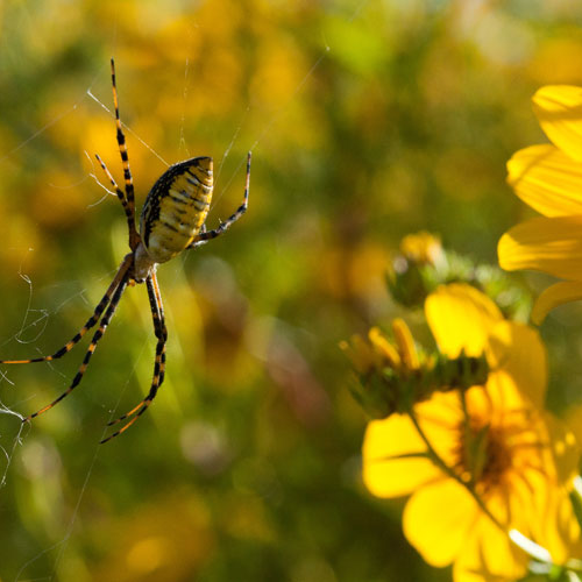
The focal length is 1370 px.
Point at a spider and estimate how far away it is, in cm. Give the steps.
Pixel: (148, 250)
Edges: (103, 442), (190, 160)
Apparent span = √((190 − 103)² + (442 − 160)²) = 295 px
Physical span ≈ 4.4 cm
Depth = focal length × physical span ÷ apparent span = 1370 × 4.4 ÷ 295 = 20.4 cm
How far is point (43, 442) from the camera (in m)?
0.24
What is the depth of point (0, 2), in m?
0.30
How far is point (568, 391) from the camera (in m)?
0.30
